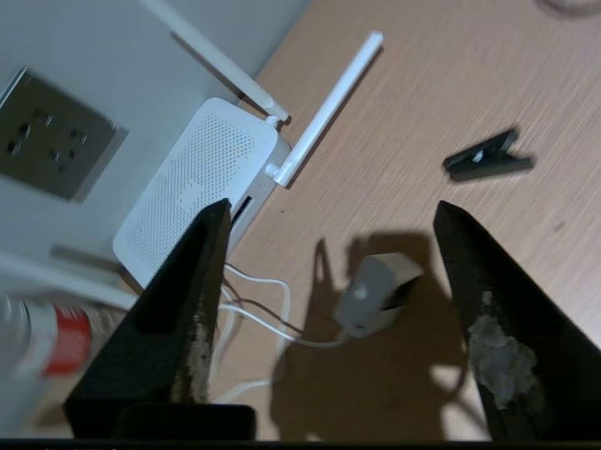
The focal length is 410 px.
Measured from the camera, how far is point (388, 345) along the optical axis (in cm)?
32.9

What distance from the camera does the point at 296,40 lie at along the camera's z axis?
49.5 cm

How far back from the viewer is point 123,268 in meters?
0.49

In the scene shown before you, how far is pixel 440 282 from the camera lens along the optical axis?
32.5 centimetres

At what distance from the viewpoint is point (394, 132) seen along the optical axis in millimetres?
391

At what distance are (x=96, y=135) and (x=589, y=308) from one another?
430mm

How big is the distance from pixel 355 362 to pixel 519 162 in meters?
0.21

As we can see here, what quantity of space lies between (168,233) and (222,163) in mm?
97

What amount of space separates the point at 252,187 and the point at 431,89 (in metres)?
0.20

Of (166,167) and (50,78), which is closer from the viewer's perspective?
(50,78)

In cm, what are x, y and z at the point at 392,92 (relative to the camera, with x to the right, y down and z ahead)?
(9.2, -13.2, 40.7)

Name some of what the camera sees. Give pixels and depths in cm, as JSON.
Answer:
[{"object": "router", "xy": [198, 187], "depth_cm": 43.7}, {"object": "adapter", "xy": [376, 294], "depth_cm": 30.5}]

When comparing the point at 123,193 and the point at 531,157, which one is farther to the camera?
the point at 123,193

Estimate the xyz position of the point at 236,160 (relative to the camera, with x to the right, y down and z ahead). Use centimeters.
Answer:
(-6.6, -6.6, 42.2)

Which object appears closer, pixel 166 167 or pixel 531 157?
pixel 531 157

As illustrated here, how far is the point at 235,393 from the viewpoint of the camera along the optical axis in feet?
1.26

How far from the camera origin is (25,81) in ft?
1.08

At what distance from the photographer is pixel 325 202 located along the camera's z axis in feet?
1.32
